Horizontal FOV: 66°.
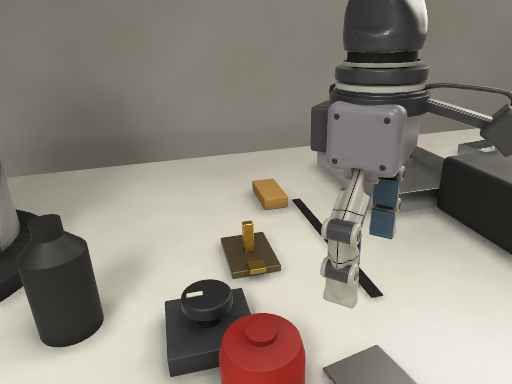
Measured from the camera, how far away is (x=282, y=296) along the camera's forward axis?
0.645 meters

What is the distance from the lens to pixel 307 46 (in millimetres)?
1483

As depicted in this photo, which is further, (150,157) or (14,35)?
(150,157)

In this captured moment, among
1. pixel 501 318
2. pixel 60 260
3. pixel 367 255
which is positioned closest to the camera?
pixel 60 260

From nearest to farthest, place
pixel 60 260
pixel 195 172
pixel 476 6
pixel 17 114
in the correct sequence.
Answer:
pixel 60 260, pixel 195 172, pixel 17 114, pixel 476 6

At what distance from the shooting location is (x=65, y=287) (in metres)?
0.529

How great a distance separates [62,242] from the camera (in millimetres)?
531

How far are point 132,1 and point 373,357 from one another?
4.179ft

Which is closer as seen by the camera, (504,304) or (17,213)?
(504,304)

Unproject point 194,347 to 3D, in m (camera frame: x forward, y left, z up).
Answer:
(0.509, 0.079, -0.201)

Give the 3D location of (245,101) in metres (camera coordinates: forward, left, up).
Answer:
(1.505, 0.040, 0.345)

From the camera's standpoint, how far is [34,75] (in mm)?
1305

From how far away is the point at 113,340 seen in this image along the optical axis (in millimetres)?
567

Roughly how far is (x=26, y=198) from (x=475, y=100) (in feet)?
5.844

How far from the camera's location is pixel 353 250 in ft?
0.883

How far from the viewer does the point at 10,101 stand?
4.321 ft

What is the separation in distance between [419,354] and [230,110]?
1156 mm

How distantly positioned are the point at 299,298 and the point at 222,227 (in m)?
0.290

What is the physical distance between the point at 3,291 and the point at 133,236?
0.257 metres

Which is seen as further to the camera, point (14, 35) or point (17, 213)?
point (14, 35)

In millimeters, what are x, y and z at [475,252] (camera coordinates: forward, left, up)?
(746, -415, -114)

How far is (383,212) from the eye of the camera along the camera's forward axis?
377 millimetres

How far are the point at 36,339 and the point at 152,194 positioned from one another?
52.9 centimetres
